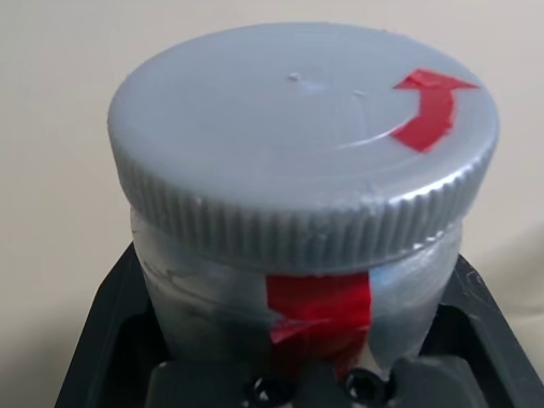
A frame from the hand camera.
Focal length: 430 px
Input: The surface at (104, 326): more than 3.6 centimetres from the lens or not? True or false?
Output: True.
Input: distance from the surface at (376, 183) to the surface at (140, 187), in centimetres? No need to be exact. Tell me briefly.
Output: approx 3 centimetres
Input: Looking at this photo, what's the depth of the surface at (504, 398), in centimetres? No need to be exact. Tell me briefly.
Output: Looks like 7 centimetres.
Input: What's the depth of the surface at (368, 79) in this frame, in centimetres? No need to be exact. Tell me briefly.
Output: About 7 centimetres.
Input: Find the depth of the surface at (140, 187). (in centimetres) No need to be exact. Tell me briefly.
Output: Looks like 6 centimetres.
Input: is the surface at (130, 316) closer than 20 centimetres to the camera
True or false?
Output: True.
